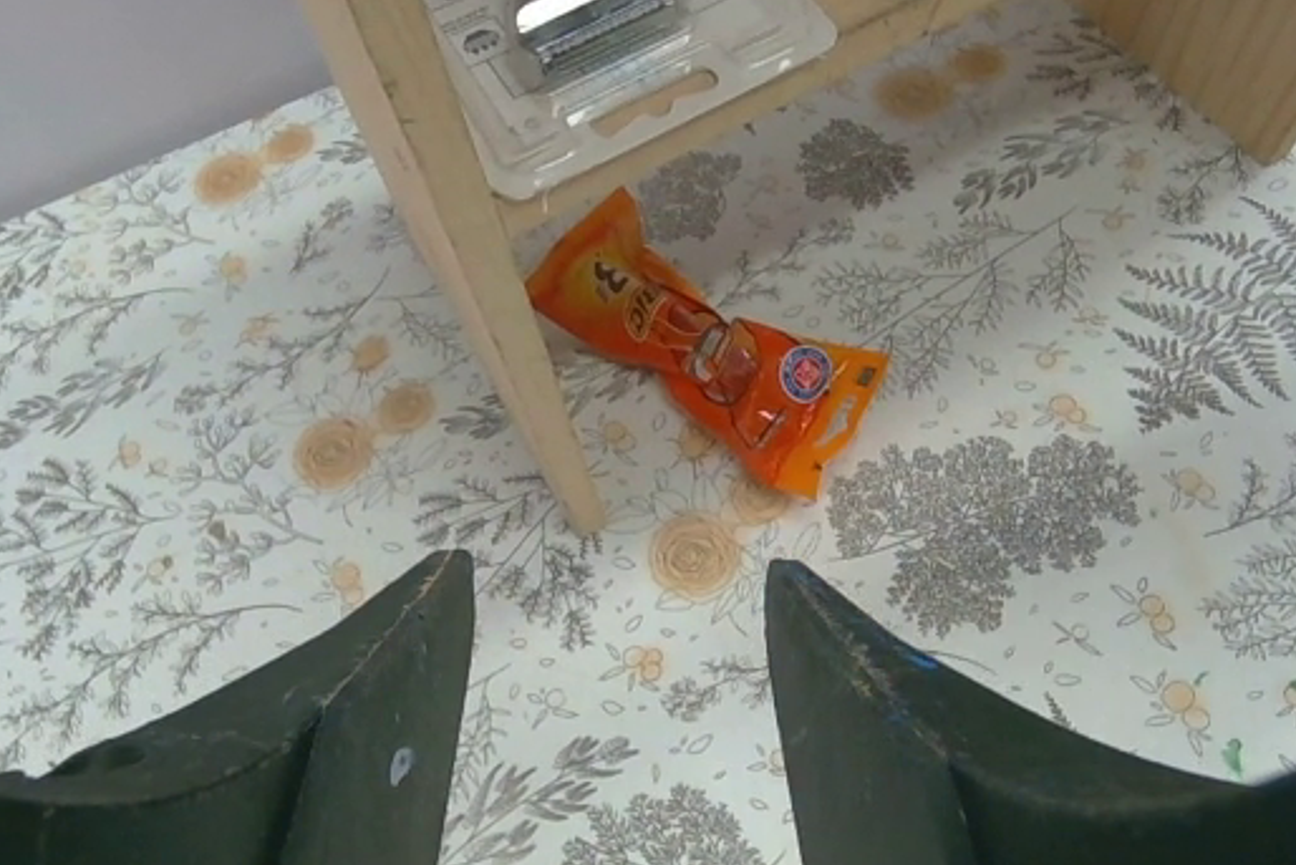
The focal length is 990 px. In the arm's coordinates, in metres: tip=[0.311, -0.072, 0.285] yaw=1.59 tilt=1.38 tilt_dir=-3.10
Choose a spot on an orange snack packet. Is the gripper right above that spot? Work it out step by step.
Orange snack packet: at (782, 397)
Going straight down, the gripper lands at: (696, 833)
Error right in the image ≈ 0.043 m
Error up in the image ≈ 0.173 m
Image right, in the arm's axes = (cos(yaw), sin(yaw)) = (cos(1.59), sin(1.59)) = (-0.019, 1.000)
Image up, in the arm's axes = (-sin(yaw), cos(yaw)) = (-1.000, -0.019)
Move = error right × image right + error up × image up = 0.043 × (-0.019, 1.000) + 0.173 × (-1.000, -0.019) = (-0.174, 0.040) m
Target = tip + move = (0.311, -0.072) + (-0.174, 0.040) = (0.137, -0.032) m
Length of the move = √((-0.174)² + 0.040²) = 0.179 m
Lined up (within 0.02 m)? 0.179 ≥ 0.02, so no
